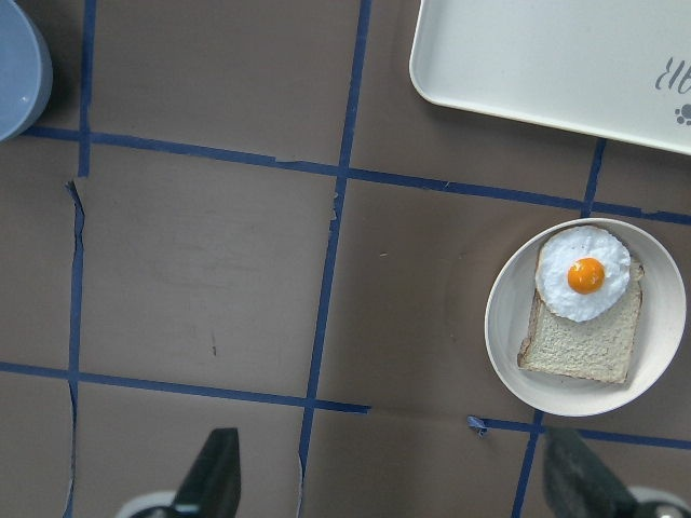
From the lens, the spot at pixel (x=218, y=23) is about 448 mm away.
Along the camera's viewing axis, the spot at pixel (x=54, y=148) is 464 mm out.
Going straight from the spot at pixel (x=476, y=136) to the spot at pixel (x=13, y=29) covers 422 mm.
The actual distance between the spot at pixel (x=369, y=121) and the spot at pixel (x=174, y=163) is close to 188 mm.
